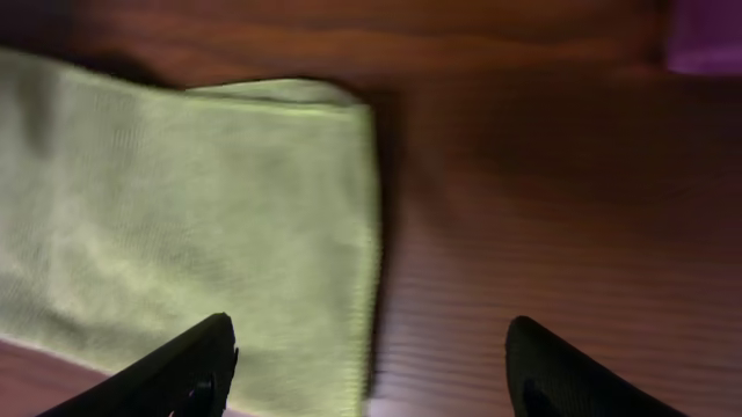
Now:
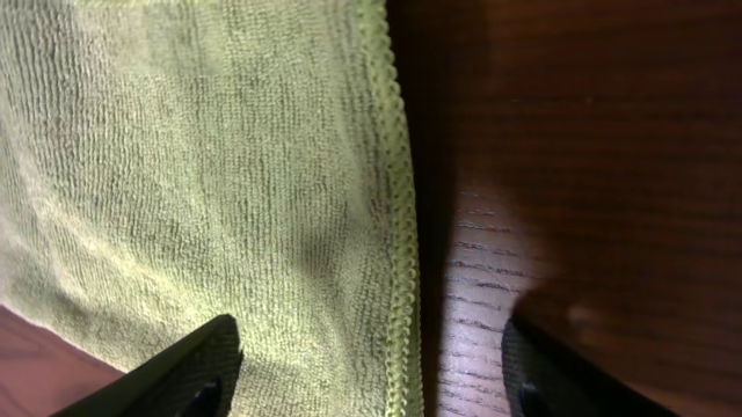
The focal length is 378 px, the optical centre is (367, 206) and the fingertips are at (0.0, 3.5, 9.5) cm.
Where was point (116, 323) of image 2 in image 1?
[114, 334]
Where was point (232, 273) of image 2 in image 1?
[237, 284]
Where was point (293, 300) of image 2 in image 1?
[286, 301]
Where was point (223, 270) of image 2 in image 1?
[230, 282]
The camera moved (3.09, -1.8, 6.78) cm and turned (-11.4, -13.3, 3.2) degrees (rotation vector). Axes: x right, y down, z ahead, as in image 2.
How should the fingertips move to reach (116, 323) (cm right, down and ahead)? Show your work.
In image 1: (114, 334)
Lens distortion: small
Corrected for the turn = (114, 334) rotated by (11.4, 13.3, -3.2) degrees = (238, 255)
Parallax in x = 238 - 116 = 122 px
Pixels from centre = 238 - 367 = -129 px
Depth = (focal length * move right - pixels from centre * move ahead) / parallax = (378 * 3.09 - (-129) * 6.78) / 122 = (1168.02 - (-874.62)) / 122 = 2042.64 / 122 = 16.7 cm
Right of the camera ~ -11.3 cm
Down from the camera ~ 5.2 cm
From the fingertips = (right, down, depth) - fingertips = (-11.3, 5.2, 16.7) - (0.0, 3.5, 9.5) = (-11.3, 1.7, 7.2) cm
Between the fingers? no
